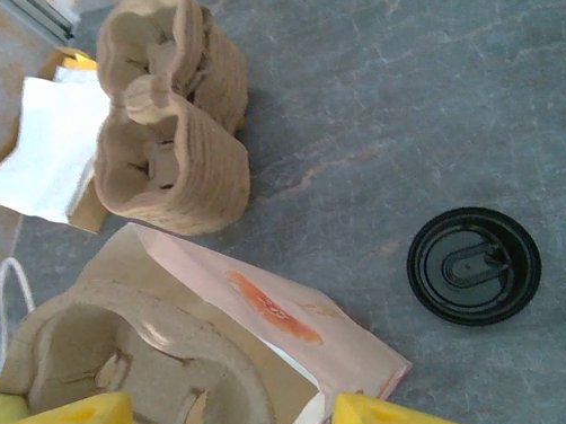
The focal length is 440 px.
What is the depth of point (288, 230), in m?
0.460
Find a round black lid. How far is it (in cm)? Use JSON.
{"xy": [472, 264], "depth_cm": 34.2}
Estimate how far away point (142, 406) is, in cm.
17.9
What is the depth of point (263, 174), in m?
0.489
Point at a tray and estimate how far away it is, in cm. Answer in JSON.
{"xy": [148, 364], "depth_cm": 18.4}
